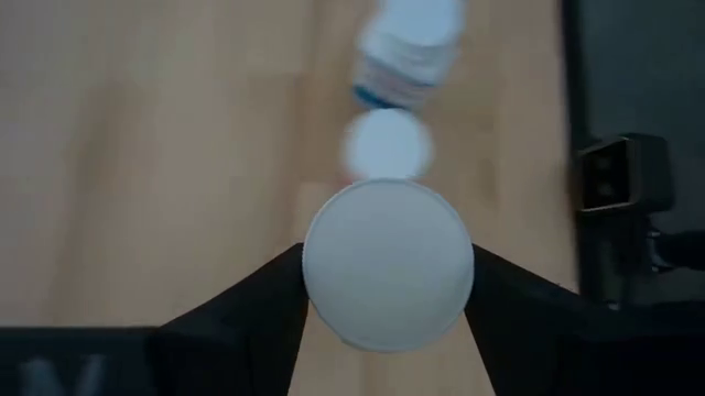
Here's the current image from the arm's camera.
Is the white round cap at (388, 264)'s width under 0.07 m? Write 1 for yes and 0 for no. 1
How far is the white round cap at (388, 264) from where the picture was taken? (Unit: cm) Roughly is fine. 9 cm
